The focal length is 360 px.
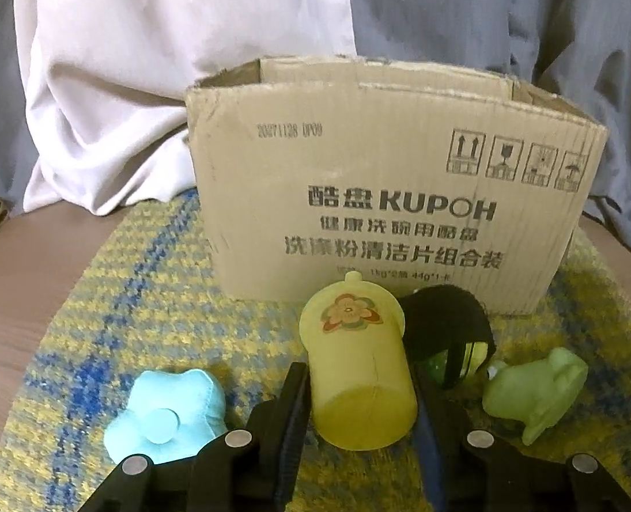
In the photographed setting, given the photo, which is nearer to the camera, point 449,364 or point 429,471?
point 429,471

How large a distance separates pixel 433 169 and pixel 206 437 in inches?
6.79

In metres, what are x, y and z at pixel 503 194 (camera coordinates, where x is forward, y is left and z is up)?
(0.168, -0.099, 0.034)

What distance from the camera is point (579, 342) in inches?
7.90

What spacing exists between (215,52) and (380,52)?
198 millimetres

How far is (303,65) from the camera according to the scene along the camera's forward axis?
0.271 m

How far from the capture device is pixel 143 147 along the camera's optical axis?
0.371 m

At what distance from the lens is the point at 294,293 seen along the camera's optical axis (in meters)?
0.236

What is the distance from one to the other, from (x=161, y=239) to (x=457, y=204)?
0.271 meters

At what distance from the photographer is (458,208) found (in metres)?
0.178

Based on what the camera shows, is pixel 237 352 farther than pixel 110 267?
No

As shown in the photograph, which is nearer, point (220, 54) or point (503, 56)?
point (503, 56)

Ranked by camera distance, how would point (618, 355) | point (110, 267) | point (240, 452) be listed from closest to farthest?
point (240, 452) → point (618, 355) → point (110, 267)

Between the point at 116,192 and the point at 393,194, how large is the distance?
0.350 m

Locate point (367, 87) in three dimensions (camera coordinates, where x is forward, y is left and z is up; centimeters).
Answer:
(14.8, -2.2, 7.7)

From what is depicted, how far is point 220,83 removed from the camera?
0.665 ft

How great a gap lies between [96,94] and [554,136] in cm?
43.6

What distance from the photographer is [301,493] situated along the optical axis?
146mm

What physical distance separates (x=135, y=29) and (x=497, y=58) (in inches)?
15.32

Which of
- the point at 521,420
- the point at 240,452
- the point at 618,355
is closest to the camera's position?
the point at 240,452

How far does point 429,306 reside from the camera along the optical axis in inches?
6.69

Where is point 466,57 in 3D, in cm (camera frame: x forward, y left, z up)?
(32.4, -15.9, 22.6)

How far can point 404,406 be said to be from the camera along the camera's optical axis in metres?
0.090
